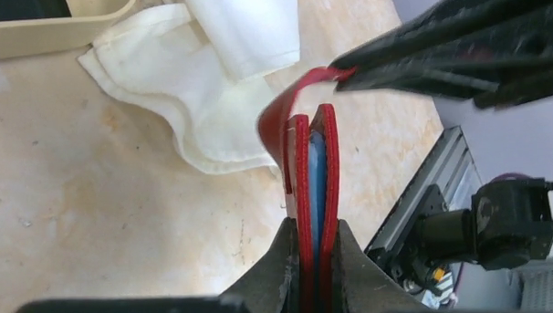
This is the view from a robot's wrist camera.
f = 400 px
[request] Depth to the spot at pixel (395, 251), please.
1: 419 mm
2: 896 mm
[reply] 1
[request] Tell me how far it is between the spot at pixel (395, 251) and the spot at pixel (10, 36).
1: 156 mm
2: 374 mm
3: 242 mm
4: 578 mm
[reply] 2
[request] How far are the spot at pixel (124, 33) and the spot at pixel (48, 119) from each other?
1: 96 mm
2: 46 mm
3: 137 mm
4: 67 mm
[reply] 4
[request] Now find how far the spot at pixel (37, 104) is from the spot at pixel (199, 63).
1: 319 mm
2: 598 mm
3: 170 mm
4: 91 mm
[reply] 4
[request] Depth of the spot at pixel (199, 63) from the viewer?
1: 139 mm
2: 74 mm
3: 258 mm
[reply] 3
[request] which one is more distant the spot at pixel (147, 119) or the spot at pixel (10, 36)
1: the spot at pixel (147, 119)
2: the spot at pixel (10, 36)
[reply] 1
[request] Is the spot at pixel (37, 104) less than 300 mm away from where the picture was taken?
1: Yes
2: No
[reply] 1
